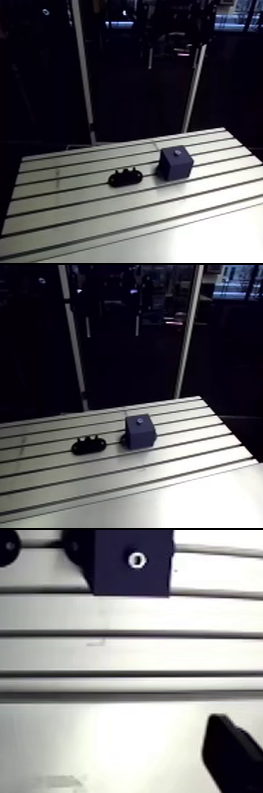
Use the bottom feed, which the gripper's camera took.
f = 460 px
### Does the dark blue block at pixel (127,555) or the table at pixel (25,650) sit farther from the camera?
The table.

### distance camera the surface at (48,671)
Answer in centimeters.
About 52.4 cm.

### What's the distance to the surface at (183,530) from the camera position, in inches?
About 19.2 in.

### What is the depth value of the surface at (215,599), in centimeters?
About 52.9 cm.

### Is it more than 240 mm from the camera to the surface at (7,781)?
Yes.

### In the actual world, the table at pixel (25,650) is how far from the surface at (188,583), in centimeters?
About 19.9 cm.

